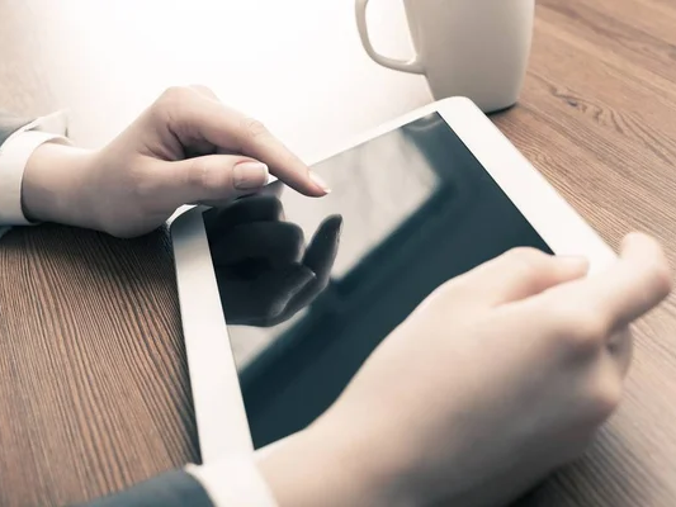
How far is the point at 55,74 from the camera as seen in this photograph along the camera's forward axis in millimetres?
720

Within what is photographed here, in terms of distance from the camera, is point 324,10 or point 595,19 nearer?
point 595,19

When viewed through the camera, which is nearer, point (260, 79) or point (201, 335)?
point (201, 335)

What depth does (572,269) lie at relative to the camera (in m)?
0.30

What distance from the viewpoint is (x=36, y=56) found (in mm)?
760

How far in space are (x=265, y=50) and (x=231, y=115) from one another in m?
0.26

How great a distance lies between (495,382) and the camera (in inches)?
10.6

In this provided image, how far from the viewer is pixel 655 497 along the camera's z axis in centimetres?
29

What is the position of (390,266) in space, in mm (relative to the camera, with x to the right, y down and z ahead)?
(30, 8, 386)

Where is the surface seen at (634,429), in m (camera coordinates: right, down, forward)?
(0.14, 0.08, 0.32)

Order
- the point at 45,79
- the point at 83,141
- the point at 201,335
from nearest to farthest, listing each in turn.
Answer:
the point at 201,335 → the point at 83,141 → the point at 45,79

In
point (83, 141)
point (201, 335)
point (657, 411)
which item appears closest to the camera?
point (657, 411)

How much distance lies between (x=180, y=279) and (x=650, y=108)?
14.8 inches

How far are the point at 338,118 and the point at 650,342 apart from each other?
32 cm

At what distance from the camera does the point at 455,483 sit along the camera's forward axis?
0.89 feet

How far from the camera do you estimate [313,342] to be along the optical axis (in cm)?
36

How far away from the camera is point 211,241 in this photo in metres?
0.45

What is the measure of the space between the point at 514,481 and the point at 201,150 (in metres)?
0.33

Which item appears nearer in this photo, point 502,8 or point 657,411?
point 657,411

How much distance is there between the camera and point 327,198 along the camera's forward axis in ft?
1.49

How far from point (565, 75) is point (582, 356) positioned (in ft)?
1.24

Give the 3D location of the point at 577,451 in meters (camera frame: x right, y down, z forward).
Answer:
(0.10, 0.08, 0.29)

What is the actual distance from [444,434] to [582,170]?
0.90 feet
